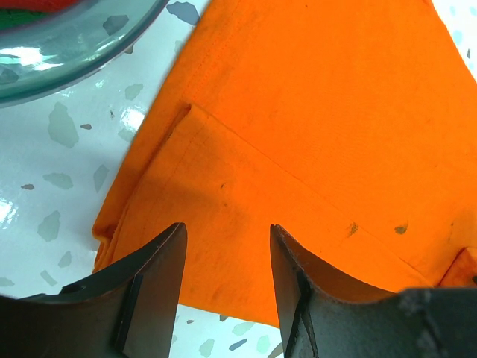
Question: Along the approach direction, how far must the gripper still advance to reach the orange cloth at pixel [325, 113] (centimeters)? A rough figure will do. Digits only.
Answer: 11

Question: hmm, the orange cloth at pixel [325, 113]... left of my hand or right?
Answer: right

